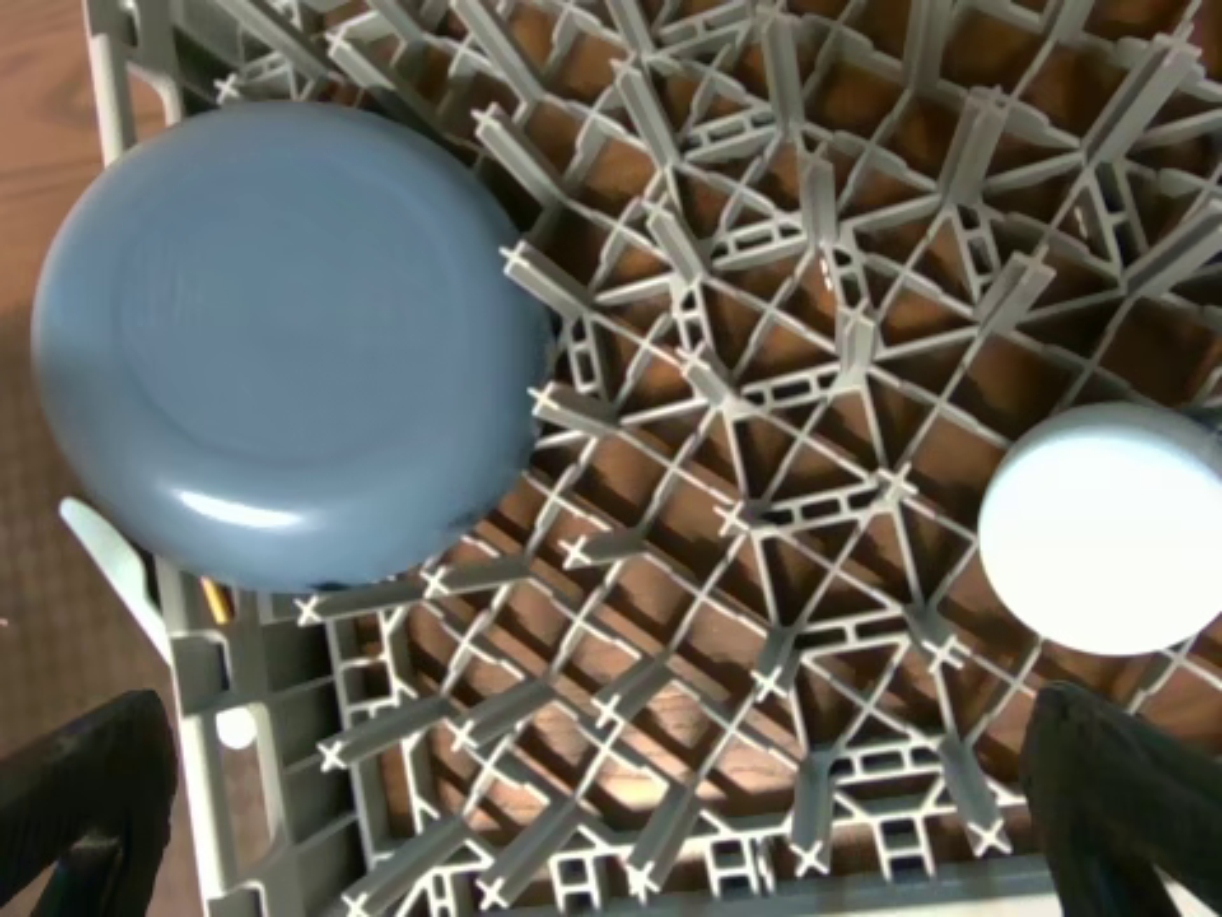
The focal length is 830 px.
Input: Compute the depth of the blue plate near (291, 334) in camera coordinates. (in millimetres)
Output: Roughly 293 mm.
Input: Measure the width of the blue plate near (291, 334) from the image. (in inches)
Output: Roughly 6.5 in.
